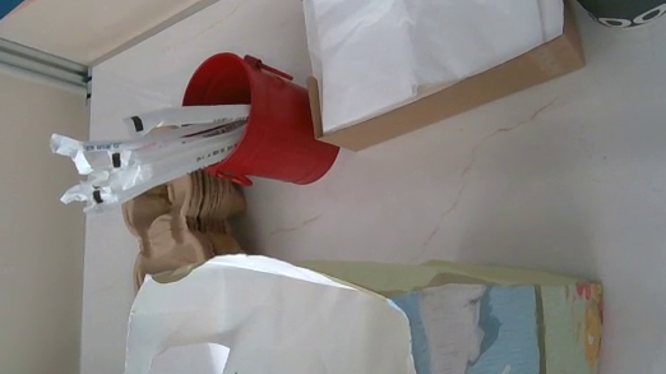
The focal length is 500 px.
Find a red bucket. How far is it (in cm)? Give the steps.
Position in the image: (277, 148)
Endpoints: (215, 55), (284, 180)
Size in pixels = sqrt((284 - 215)^2 + (180 - 55)^2) = 143 px
Actual size ≈ 12.2 cm
Depth = focal length * actual size / size in pixels = 500 * 12.2 / 143 = 42.7 cm
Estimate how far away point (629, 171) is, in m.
0.331
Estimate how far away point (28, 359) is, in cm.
76.2
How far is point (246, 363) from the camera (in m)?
0.167
